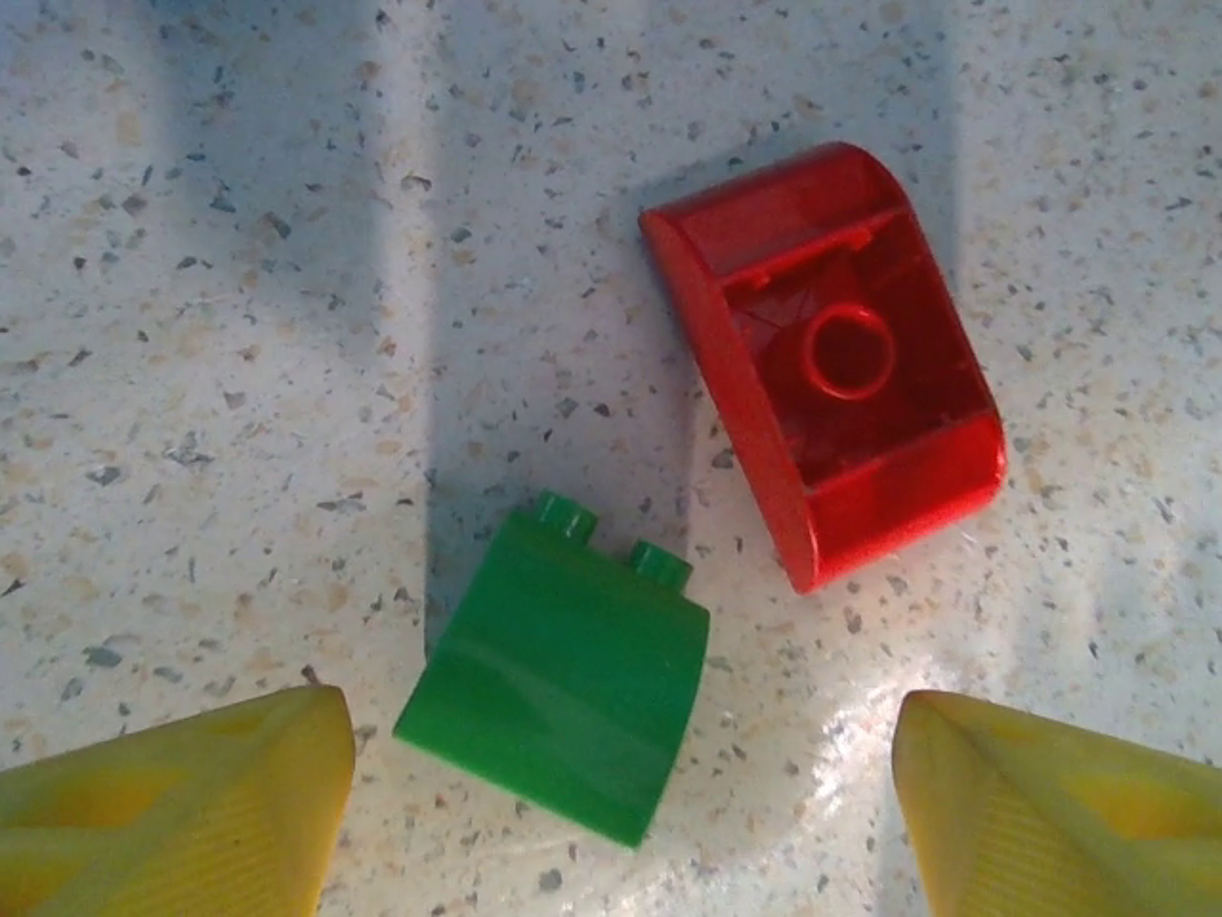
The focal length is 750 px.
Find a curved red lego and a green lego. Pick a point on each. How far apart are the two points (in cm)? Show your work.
Curved red lego: pixel (825, 363), depth ≈ 10.2 cm
Green lego: pixel (554, 677), depth ≈ 8.8 cm
Gap in the image plane ≈ 5.3 cm
Depth gap = 10.2 − 8.8 = 1.4 cm
Total distance = √(gap in the image plane² + depth gap²) = √(5.3² + 1.4²) = 5.5 cm
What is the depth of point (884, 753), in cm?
12.2
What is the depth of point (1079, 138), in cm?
13.1
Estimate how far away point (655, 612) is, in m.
0.097
